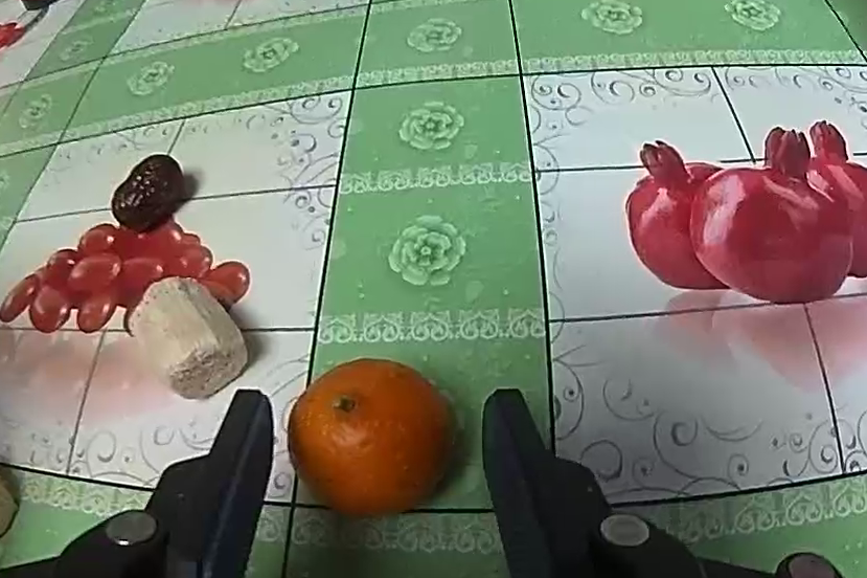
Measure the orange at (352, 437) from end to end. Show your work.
Physical size: about 3.2 cm
Edges: (288, 437), (451, 437)
Apparent size = 451 - 288 = 163 px
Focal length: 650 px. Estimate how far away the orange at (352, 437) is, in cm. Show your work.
Distance = focal length * physical size / apparent size = 650 * 3.2 / 163 = 12.8 cm
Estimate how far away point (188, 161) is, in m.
0.219
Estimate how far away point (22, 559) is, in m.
0.139
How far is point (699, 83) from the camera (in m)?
0.188
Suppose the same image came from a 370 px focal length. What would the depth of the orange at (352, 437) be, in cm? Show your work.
Distance = focal length * physical size / apparent size = 370 * 3.2 / 163 = 7.3 cm
